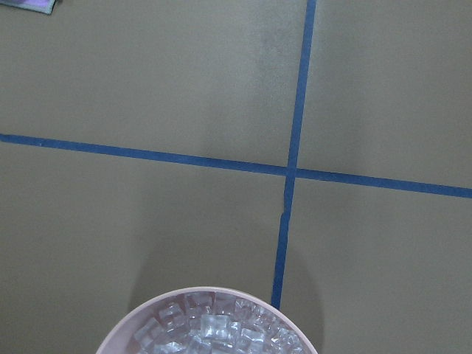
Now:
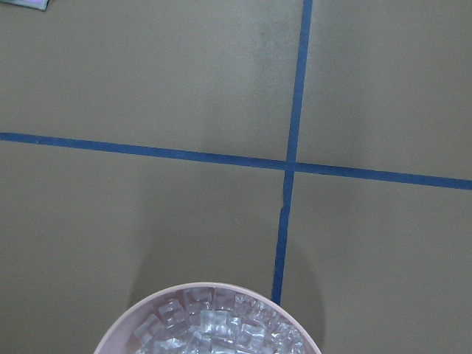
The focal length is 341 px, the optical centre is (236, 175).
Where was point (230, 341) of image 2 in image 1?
[230, 346]
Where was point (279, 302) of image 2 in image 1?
[278, 307]
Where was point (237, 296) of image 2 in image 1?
[237, 300]
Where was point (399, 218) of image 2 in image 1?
[398, 225]
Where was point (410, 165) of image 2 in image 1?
[409, 173]
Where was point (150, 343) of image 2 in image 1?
[150, 346]
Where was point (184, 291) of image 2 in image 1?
[185, 295]
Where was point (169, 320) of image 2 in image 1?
[169, 324]
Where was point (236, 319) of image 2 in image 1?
[236, 324]
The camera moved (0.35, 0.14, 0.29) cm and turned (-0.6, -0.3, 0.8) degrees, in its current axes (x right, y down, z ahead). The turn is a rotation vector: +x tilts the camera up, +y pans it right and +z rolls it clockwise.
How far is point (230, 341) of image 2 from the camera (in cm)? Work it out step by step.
In image 1: (230, 346)
Lens distortion: small
With the camera's turn undone = (230, 346) rotated by (0.6, 0.3, -0.8) degrees = (234, 342)
Parallax in x = 234 − 230 = 4 px, too small to triangulate
Estimated depth ≈ 29.9 cm
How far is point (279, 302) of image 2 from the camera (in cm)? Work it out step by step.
In image 1: (278, 307)
Lens distortion: small
With the camera's turn undone = (278, 307) rotated by (0.6, 0.3, -0.8) degrees = (281, 302)
Parallax in x = 281 − 279 = 2 px, too small to triangulate
Estimated depth ≈ 35.7 cm
